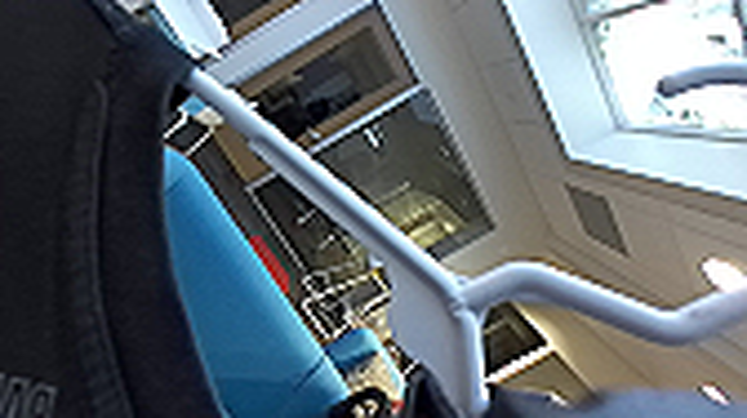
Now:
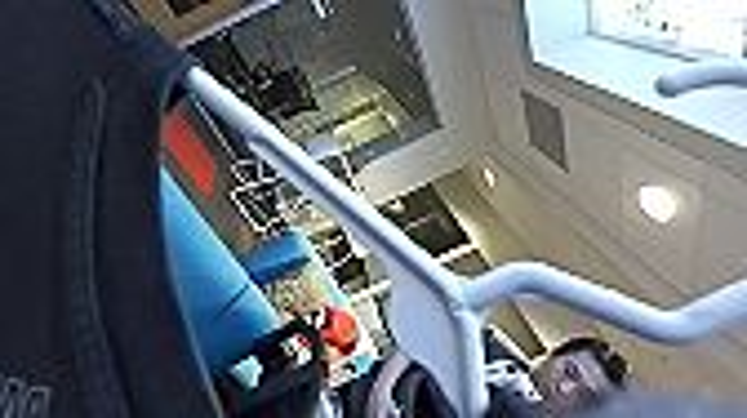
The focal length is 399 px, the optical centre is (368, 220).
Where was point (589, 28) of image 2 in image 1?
[616, 124]
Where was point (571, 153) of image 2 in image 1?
[626, 237]
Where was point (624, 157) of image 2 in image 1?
[680, 236]
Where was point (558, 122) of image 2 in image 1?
[607, 210]
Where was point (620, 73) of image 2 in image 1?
[653, 159]
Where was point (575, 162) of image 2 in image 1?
[633, 245]
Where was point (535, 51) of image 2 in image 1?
[569, 149]
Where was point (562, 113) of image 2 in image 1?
[608, 201]
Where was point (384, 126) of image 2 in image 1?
[440, 231]
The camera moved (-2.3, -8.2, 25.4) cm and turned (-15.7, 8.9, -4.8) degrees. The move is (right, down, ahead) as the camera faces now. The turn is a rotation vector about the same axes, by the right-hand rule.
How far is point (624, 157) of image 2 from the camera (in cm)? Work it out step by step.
In image 1: (680, 236)
Lens distortion: small
Without the rotation = (680, 236) rotated by (15.7, -8.9, 4.8) degrees = (597, 151)
Parallax in x = 597 - 624 = -27 px
Pixels from centre = 597 - 368 = 229 px
Depth = (focal length * move right - pixels from centre * move ahead) / parallax = (399 * (-2.3) - 229 * 25.4) / (-27) = (-917.7 - 5816.6) / (-27) = -6734.3 / (-27) = 249.4 cm
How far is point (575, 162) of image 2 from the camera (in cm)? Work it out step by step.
In image 1: (633, 245)
Lens distortion: small
Without the rotation = (633, 245) rotated by (15.7, -8.9, 4.8) degrees = (556, 155)
Parallax in x = 556 - 575 = -19 px
Pixels from centre = 556 - 368 = 188 px
Depth = (focal length * move right - pixels from centre * move ahead) / parallax = (399 * (-2.3) - 188 * 25.4) / (-19) = (-917.7 - 4775.2) / (-19) = -5692.9 / (-19) = 299.6 cm
